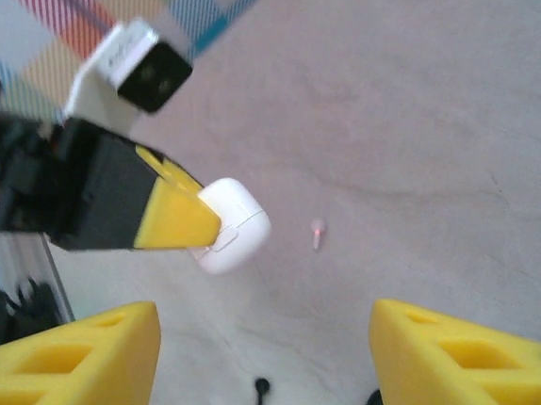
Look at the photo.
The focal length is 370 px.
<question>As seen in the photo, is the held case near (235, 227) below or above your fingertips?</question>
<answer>In the photo, the held case near (235, 227) is above the fingertips.</answer>
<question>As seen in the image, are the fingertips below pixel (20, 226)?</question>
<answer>Yes.</answer>
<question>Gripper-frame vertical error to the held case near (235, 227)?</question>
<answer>You'd move 29 mm down.</answer>
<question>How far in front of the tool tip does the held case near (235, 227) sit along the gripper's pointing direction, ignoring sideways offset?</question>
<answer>Roughly 86 mm.</answer>
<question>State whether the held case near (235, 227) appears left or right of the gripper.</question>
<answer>Should be left.</answer>
